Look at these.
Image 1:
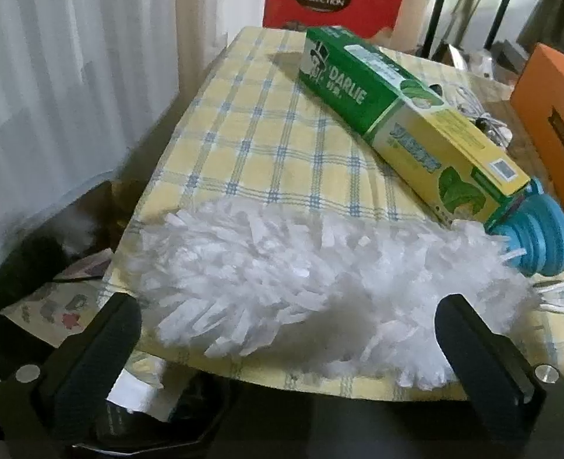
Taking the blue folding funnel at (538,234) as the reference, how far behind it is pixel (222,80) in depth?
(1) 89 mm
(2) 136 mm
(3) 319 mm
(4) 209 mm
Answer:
2
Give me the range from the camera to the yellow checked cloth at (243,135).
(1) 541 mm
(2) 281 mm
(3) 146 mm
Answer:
2
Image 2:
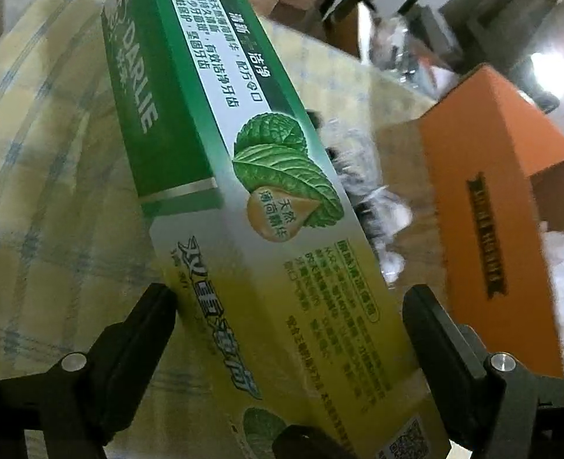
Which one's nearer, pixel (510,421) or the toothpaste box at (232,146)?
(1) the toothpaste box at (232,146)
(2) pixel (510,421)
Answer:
2
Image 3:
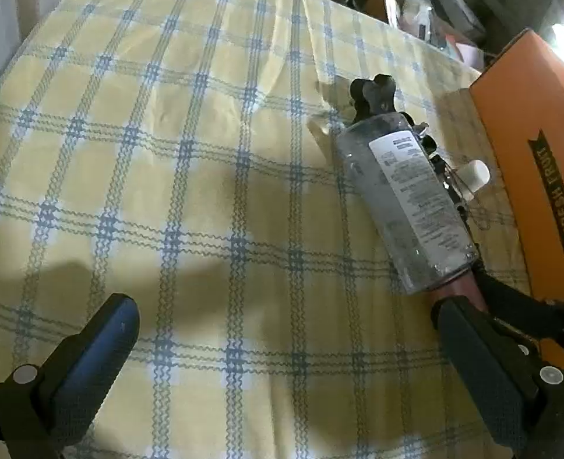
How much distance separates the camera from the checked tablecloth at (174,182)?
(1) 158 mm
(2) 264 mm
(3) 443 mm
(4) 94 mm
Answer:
1
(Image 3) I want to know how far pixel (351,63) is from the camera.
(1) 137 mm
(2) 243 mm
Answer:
2
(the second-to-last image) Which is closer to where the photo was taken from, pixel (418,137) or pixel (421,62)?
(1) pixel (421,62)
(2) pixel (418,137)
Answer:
2
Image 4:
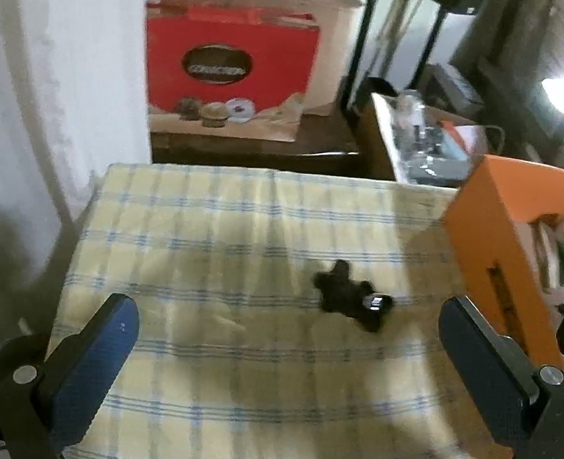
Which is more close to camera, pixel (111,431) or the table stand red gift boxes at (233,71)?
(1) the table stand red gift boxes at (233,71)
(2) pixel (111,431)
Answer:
2
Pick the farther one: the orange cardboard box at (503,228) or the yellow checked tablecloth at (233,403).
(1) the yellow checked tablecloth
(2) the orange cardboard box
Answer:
2
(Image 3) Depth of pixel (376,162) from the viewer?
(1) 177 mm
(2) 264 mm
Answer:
1
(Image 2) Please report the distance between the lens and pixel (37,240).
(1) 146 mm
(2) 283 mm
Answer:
1
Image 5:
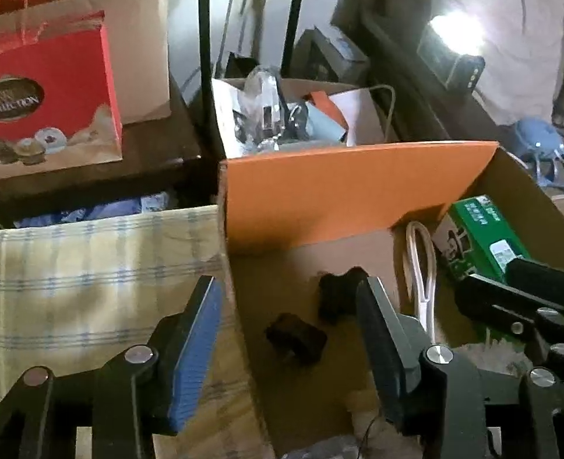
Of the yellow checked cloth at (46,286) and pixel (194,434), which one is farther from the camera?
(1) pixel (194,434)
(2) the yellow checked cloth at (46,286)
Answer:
2
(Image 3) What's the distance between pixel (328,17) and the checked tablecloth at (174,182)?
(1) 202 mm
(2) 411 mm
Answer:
1
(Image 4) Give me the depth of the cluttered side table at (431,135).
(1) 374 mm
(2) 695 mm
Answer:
2
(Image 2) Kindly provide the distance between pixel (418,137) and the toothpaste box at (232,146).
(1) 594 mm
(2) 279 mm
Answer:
2
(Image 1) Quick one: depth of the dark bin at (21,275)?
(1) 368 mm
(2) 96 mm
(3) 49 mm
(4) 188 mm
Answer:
1
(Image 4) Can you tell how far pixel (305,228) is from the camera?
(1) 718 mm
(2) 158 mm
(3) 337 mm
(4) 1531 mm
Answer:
3
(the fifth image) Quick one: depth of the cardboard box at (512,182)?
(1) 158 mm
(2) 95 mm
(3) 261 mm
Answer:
3
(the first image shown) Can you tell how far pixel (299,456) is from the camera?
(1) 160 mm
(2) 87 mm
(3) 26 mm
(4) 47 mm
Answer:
1
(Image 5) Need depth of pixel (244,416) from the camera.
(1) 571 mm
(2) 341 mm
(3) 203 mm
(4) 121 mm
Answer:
3
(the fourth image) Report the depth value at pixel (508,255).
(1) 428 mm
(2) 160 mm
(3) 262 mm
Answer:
3
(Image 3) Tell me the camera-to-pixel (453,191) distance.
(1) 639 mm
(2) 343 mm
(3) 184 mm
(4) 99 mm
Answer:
3
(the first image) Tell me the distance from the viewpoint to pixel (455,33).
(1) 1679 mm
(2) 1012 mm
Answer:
2
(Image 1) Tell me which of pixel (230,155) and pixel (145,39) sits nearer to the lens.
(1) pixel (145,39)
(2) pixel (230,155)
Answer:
2
